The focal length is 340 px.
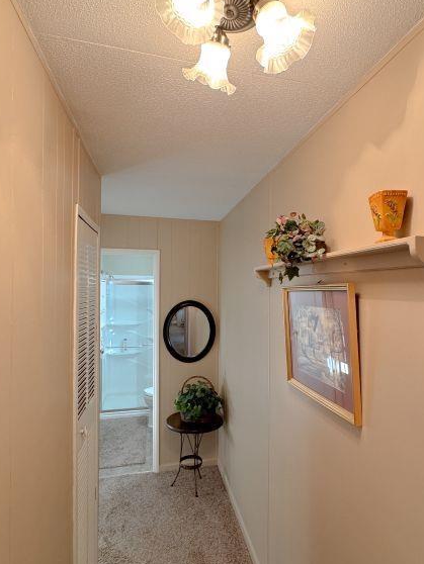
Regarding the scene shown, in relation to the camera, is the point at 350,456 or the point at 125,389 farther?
the point at 125,389

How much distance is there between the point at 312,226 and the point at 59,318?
3.48 feet

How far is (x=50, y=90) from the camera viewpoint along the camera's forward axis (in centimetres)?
125

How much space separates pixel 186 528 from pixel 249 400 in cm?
113

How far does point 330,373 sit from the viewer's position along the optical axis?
129 centimetres

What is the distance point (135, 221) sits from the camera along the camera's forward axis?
3578 mm

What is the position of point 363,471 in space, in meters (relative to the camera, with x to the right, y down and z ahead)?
(0.52, 0.65, 1.10)

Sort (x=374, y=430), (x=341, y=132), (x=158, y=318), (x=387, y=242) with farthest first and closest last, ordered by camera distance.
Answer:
(x=158, y=318)
(x=341, y=132)
(x=374, y=430)
(x=387, y=242)

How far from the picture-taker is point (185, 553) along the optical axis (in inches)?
92.5

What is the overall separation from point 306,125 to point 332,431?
1.31 metres

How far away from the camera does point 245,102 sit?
1.35 meters

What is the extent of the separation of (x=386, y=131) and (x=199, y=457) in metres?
3.41

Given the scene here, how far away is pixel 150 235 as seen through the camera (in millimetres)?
3596

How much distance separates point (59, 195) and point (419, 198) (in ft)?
4.09

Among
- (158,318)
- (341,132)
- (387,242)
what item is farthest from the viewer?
(158,318)

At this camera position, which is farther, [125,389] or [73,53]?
[125,389]

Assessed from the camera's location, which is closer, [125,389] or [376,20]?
[376,20]

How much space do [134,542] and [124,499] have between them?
557mm

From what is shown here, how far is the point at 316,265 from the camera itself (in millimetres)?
1363

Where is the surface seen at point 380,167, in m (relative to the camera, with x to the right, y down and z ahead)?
(0.55, -0.37, 1.06)

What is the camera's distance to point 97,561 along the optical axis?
7.24 feet

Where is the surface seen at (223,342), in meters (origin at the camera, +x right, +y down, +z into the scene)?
(0.14, 0.62, 3.47)

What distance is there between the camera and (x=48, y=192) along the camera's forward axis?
4.04 feet
